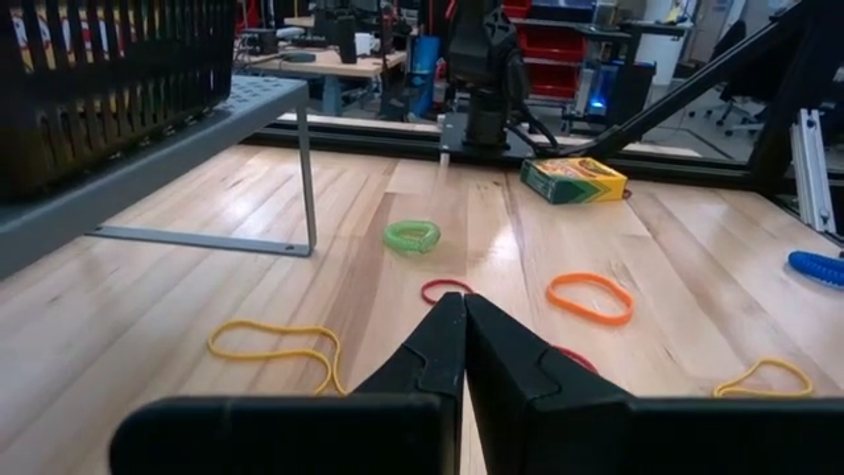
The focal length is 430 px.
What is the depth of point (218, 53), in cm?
19.6
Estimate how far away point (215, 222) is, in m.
0.391
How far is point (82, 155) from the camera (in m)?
0.125
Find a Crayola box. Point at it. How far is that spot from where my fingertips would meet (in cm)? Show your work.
Where the fingertips would meet: at (465, 316), depth ≈ 11.0 cm
Crayola box: at (572, 180), depth ≈ 47.3 cm
Forward = object depth − fingertip depth = 47.3 − 11.0 = 36.3 cm
Right of the fingertips ≈ 15.4 cm
Down from the fingertips ≈ -8.7 cm
Straight-line distance = √(forward² + right² + down²) = √(36.3² + 15.4² + (-8.7)²) = 40.4 cm
